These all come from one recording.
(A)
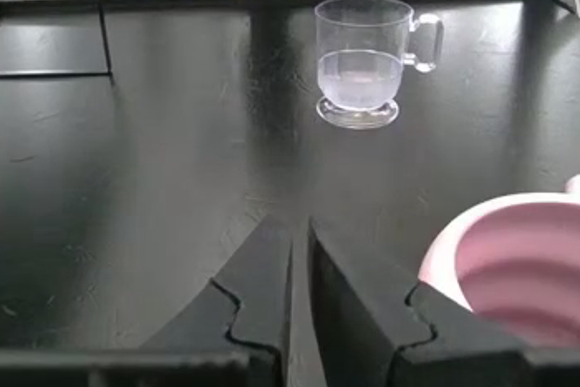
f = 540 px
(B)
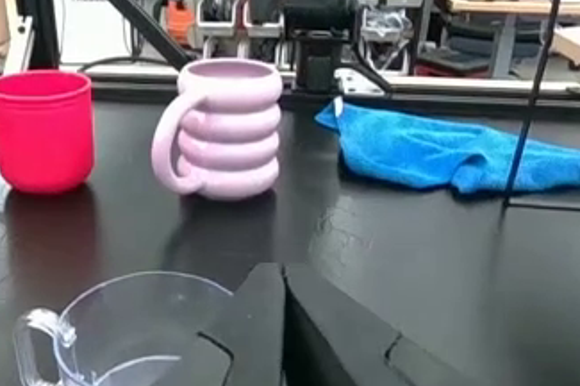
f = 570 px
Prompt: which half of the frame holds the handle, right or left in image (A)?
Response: right

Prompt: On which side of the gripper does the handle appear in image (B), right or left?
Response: left

